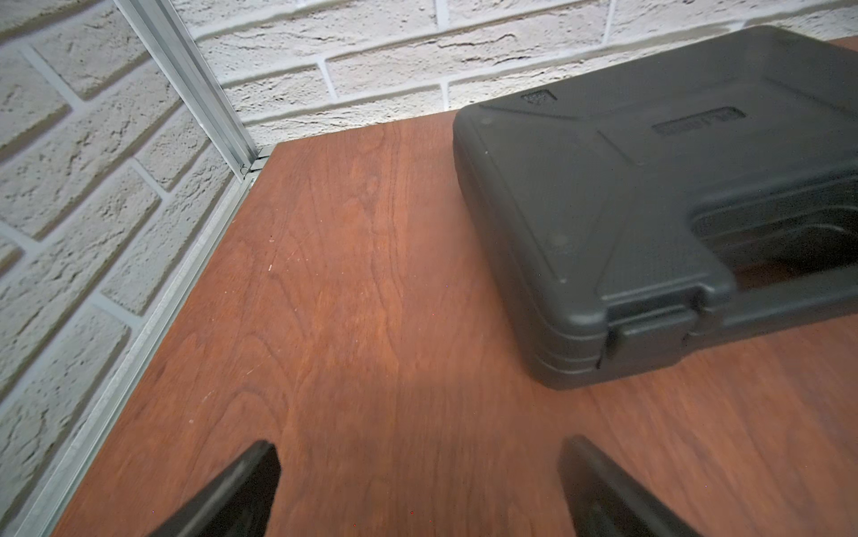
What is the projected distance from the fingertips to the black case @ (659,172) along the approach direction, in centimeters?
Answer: 8.8 cm
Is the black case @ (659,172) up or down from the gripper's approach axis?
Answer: up
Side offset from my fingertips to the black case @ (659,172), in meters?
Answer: right by 0.114 m
